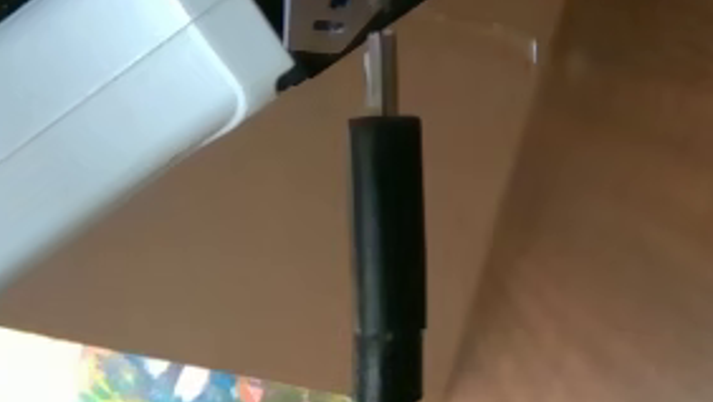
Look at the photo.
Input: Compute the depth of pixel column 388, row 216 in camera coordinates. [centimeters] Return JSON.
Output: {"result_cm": 9.0}
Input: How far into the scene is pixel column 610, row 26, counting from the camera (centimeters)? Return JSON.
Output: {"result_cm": 68.0}
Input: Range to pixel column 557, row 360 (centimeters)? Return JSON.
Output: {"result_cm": 62.8}
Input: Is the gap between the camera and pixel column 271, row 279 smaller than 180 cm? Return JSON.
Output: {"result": true}
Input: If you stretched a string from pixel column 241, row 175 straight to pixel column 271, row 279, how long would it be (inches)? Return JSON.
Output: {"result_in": 4.4}
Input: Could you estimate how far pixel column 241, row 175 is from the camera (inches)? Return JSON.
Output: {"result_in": 32.9}
